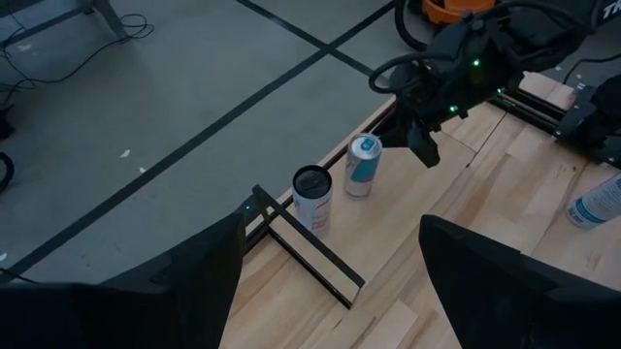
With an aperture of 9 centimetres, is the gripper too narrow for the canned beverage located at 365,144?
1. Yes
2. No

2

Toward the canned beverage located at 365,144: must the white can located at 594,208 shift left or right in the frame?
1. right
2. left

2

Pick down or up: on screen, which way is the canned beverage located at 365,144 from the white can located at 594,208?
1. down
2. up

2

